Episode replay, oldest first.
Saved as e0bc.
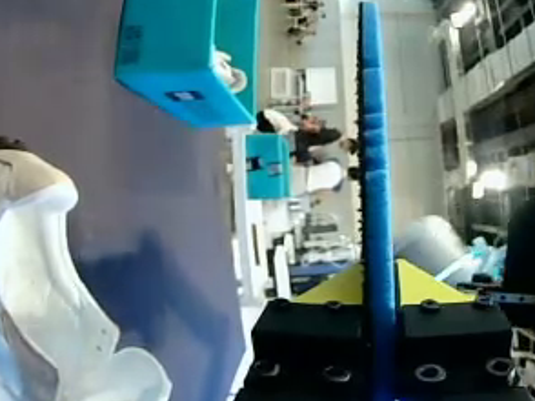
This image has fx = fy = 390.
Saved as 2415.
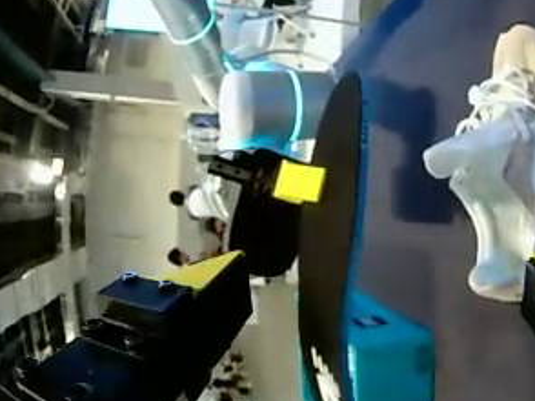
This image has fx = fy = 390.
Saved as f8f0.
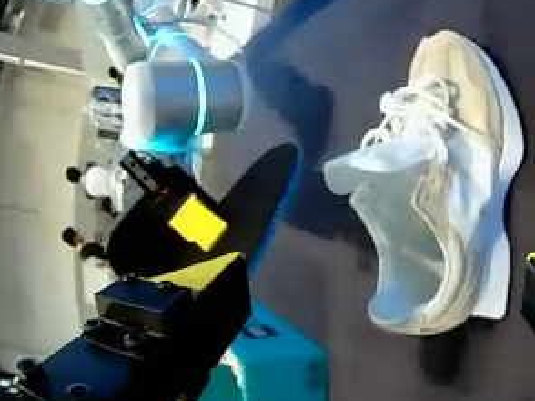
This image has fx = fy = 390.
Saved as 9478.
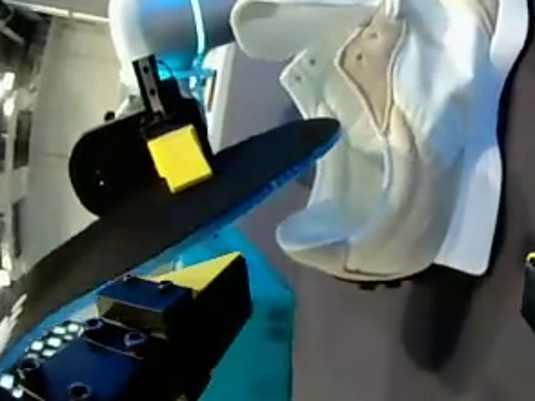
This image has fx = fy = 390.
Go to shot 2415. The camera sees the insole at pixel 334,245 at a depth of 21.9cm.
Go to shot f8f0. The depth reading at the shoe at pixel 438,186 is 26.3cm.
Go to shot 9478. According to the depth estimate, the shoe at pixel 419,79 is 17.3cm from the camera.
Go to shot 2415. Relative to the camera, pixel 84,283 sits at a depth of 703.3cm.
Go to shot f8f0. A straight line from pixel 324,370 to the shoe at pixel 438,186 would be 41.3cm long.
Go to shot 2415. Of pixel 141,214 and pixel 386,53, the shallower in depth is pixel 386,53.
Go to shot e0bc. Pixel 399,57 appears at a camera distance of 644.2cm.
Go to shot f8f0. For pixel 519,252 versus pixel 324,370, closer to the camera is pixel 519,252.
